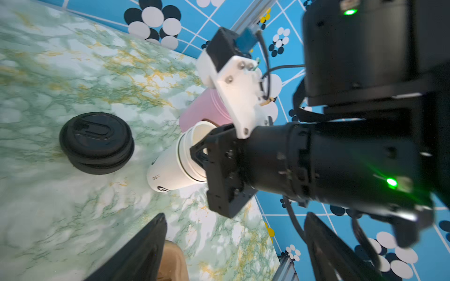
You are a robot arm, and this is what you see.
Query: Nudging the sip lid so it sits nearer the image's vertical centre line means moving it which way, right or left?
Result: Right.
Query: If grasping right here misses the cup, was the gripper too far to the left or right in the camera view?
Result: Right.
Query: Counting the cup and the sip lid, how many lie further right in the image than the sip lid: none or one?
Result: One.
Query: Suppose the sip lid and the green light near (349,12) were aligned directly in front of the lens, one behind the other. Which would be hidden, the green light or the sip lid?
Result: The sip lid.
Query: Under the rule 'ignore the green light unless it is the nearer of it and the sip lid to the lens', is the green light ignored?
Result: No.
